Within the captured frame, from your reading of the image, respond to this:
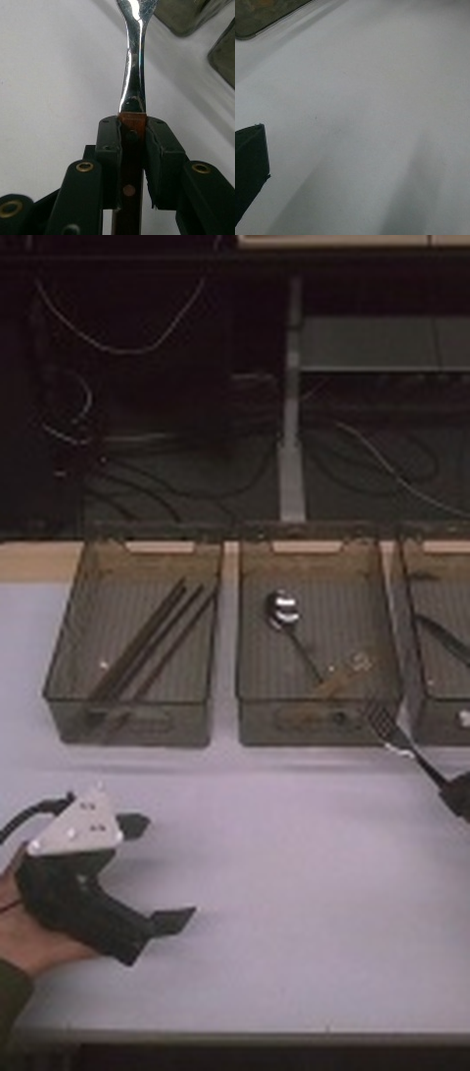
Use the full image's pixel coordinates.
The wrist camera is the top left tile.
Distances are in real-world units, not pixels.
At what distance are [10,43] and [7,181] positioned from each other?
114mm

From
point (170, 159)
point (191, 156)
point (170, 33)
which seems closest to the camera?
point (170, 159)

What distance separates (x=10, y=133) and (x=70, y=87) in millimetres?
59

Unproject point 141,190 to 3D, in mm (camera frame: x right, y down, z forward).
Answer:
(9, 29, 85)

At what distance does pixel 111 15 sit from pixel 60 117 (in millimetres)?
95

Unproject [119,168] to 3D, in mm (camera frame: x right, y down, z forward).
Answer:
(0, 17, 71)

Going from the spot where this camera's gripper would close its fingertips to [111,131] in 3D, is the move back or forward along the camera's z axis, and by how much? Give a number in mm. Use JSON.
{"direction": "back", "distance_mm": 32}

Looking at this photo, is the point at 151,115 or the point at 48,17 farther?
the point at 48,17

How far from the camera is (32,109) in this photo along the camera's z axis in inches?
6.49

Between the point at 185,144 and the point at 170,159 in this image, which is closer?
the point at 170,159

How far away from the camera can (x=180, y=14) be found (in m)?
0.15

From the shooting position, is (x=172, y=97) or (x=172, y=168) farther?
(x=172, y=97)

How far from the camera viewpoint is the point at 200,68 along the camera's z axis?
0.540 feet

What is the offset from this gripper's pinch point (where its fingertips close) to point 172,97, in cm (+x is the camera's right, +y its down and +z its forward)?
(3.7, -2.2, 4.8)

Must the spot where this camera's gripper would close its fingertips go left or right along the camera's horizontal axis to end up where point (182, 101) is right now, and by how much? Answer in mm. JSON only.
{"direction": "right", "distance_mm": 44}

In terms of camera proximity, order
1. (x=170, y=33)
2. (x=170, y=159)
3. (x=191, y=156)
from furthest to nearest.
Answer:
(x=170, y=33)
(x=191, y=156)
(x=170, y=159)

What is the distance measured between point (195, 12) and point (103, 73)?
0.08 m

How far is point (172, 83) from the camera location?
16.3 centimetres

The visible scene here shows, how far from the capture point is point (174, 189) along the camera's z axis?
7.1cm

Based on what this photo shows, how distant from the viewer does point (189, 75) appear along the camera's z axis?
164 millimetres

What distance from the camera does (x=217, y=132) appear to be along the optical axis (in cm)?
15.4

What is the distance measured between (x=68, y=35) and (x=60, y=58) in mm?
21

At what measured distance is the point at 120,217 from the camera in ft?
0.28

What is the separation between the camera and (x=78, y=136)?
158 millimetres

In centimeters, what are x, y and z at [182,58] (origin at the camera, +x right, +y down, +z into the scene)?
(5.0, -4.6, 16.7)

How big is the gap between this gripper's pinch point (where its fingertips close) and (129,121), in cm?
2.9
